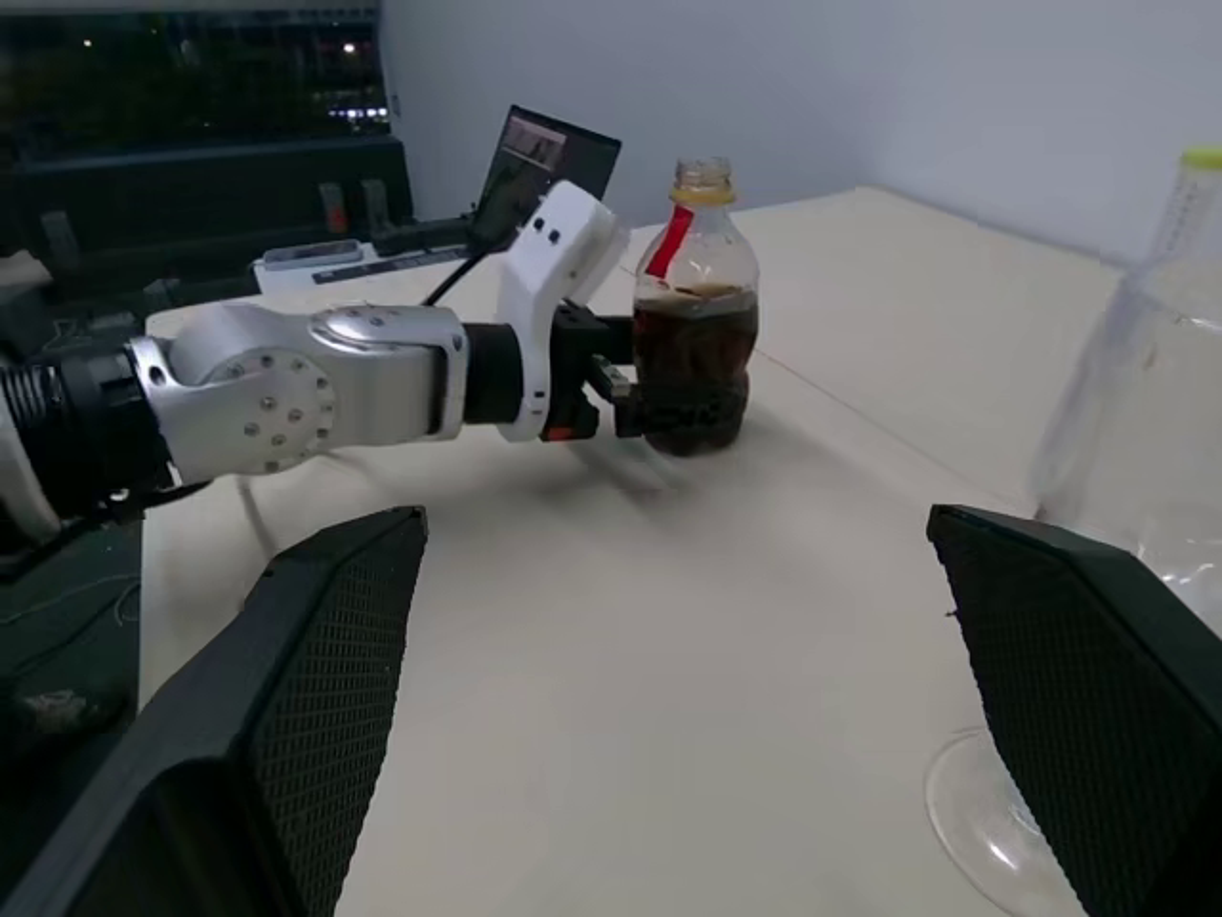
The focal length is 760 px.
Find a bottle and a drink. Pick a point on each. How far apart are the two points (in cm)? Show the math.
Bottle: pixel (697, 276), depth ≈ 35.8 cm
Drink: pixel (694, 333), depth ≈ 36.3 cm
Offset across the image ≈ 2.6 cm
Depth offset = 36.3 - 35.8 = 0.5 cm
Straight-line distance = √(offset across the image² + depth offset²) = √(2.6² + 0.5²) = 2.6 cm
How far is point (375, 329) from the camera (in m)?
0.306
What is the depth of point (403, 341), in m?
0.310
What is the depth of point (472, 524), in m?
0.370
